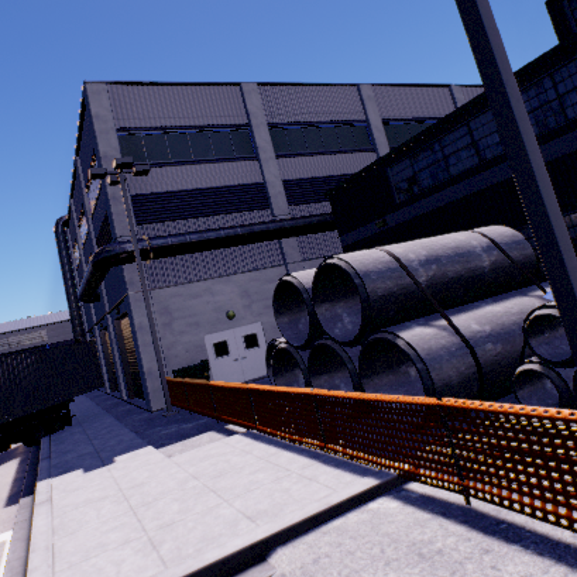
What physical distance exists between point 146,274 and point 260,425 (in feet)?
35.6

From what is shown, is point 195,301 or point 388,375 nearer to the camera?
point 388,375

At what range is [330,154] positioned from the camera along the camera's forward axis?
25663 mm

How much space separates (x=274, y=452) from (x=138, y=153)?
16.3 m

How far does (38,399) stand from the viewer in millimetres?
17876

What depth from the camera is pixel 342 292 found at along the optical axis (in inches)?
453

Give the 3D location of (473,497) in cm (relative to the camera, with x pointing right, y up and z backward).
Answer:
(215, -245, -581)

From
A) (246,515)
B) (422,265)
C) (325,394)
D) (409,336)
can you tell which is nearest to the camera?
(246,515)

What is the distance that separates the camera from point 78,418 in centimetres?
2124

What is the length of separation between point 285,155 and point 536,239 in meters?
21.4

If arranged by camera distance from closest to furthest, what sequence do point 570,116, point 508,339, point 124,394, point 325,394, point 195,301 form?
point 325,394
point 508,339
point 570,116
point 195,301
point 124,394

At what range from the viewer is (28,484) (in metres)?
11.6

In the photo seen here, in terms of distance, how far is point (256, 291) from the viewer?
72.3 ft

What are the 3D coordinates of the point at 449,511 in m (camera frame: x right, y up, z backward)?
(1.89, -2.65, -5.85)

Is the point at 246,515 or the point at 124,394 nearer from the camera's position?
the point at 246,515

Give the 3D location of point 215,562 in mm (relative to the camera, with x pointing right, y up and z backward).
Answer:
(-886, -3177, -5434)

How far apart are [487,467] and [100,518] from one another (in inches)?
238

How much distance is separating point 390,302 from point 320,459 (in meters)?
3.47

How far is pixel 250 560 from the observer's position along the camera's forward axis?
564cm

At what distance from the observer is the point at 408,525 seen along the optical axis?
5710mm

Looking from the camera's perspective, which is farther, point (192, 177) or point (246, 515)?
point (192, 177)

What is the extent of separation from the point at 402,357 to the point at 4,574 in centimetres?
836

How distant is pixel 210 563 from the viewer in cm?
541
